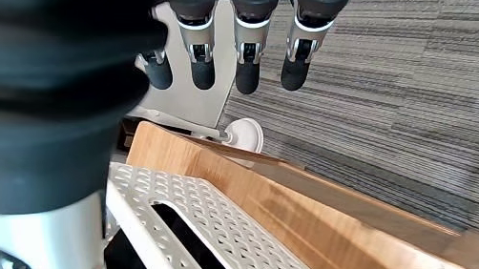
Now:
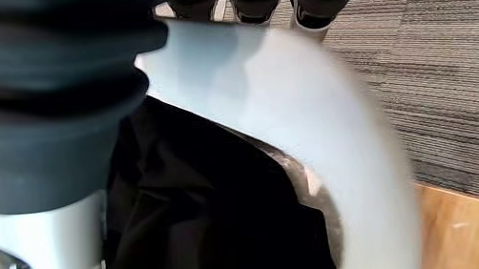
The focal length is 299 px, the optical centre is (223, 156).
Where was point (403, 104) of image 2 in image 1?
[418, 129]
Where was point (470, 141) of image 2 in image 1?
out of view
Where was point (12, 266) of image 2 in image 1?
on the gripper
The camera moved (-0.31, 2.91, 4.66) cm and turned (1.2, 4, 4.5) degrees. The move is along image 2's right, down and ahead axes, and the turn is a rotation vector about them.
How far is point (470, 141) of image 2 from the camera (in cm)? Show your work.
In image 1: out of view, so can't triangulate
Depth by eye ~ 47.9 cm
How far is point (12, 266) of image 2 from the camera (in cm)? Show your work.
In image 1: it moves with the camera, so can't triangulate
Depth by eye ~ 7.0 cm
